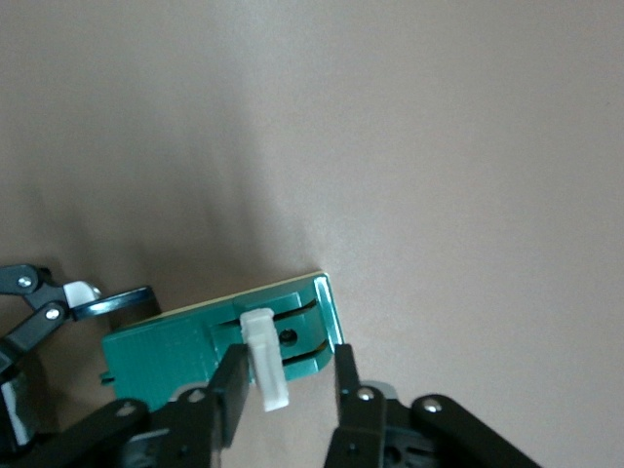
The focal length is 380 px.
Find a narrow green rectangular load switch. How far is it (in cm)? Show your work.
Position in the image: (168, 351)
Endpoints: (101, 379), (338, 317)
Span in the image = sqrt((338 - 101)^2 + (379 - 317)^2) = 245 px
True span: about 12.5 cm
Distance from the camera = focal length * true span / span in the image = 380 * 12.5 / 245 = 19.4 cm
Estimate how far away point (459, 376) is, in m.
0.240
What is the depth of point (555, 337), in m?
0.249
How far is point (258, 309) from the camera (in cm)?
17.4
